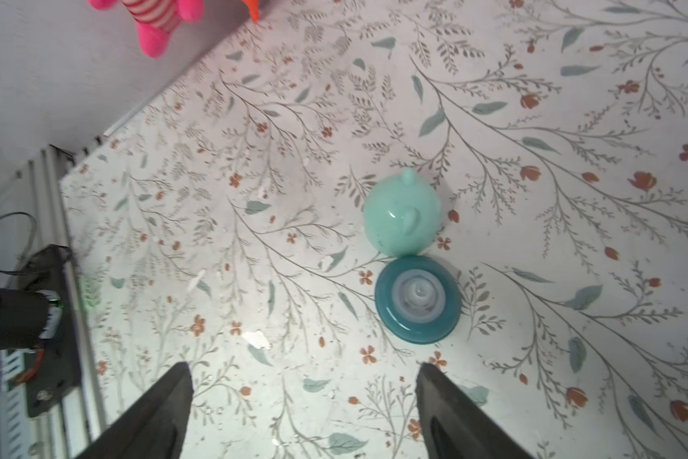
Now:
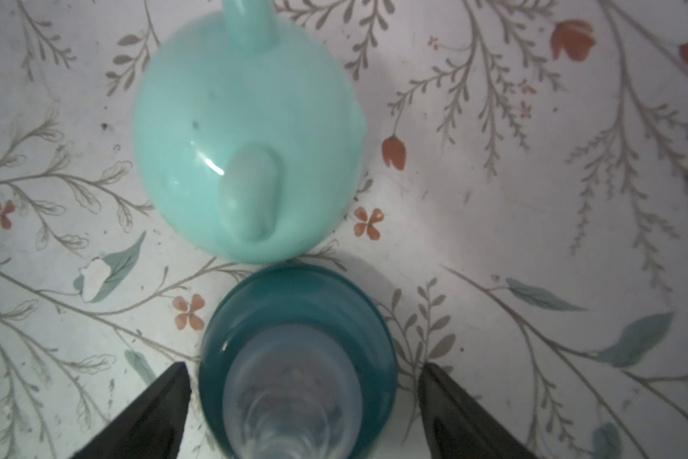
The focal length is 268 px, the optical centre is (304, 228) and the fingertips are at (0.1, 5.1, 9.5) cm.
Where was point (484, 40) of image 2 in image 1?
[490, 174]
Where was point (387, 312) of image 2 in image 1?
[455, 280]
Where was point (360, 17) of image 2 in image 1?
[435, 167]
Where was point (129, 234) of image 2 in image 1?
[341, 246]
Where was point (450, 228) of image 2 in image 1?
[482, 246]
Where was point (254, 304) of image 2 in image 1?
[399, 265]
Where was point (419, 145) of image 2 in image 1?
[464, 213]
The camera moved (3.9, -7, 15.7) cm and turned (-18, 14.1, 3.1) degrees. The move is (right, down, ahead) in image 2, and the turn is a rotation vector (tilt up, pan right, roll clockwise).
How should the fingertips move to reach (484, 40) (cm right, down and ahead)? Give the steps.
Same point in image 1: (490, 174)
Lens distortion: small
Corrected for the turn = (490, 174) rotated by (18, -14.1, -3.1) degrees = (415, 82)
Parallax in x = 415 − 484 = -69 px
Pixels from centre = 415 − 304 = 111 px
Depth = (focal length × move right − pixels from centre × move ahead) / parallax = (268 × 3.9 − 111 × 15.7) / (-69) = (1045.2 − 1742.7) / (-69) = -697.5 / (-69) = 10.1 cm
Right of the camera ≈ 6.9 cm
Down from the camera ≈ -6.7 cm
From the fingertips = (right, down, depth) − fingertips = (6.9, -6.7, 10.1) − (0.1, 5.1, 9.5) = (6.8, -11.8, 0.6) cm
If I closed now, would that point be between the fingertips? no
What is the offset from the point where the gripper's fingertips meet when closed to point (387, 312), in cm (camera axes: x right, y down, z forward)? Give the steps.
Same point in image 1: (455, 280)
Lens distortion: small
Corrected for the turn = (455, 280) rotated by (18, -14.1, -3.1) degrees = (376, 188)
Parallax in y = 188 − 312 = -124 px
Pixels from centre = 188 − 228 = -40 px
Depth = (focal length × move down − pixels from centre × move ahead) / parallax = (268 × (-7) − (-40) × 15.7) / (-124) = (-1876 − (-628)) / (-124) = -1248 / (-124) = 10.1 cm
Right of the camera ≈ 3.2 cm
Down from the camera ≈ 3.0 cm
From the fingertips = (right, down, depth) − fingertips = (3.2, 3.0, 10.1) − (0.1, 5.1, 9.5) = (3.1, -2.1, 0.6) cm
If I closed now, would that point be between the fingertips? maybe
